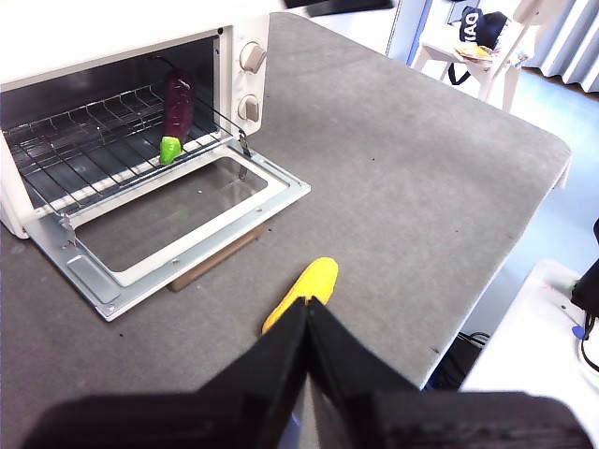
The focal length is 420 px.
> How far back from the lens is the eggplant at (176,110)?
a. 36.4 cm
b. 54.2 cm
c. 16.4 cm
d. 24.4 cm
b
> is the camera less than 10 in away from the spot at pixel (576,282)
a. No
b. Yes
a
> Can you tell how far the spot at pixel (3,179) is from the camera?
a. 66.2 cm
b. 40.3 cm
b
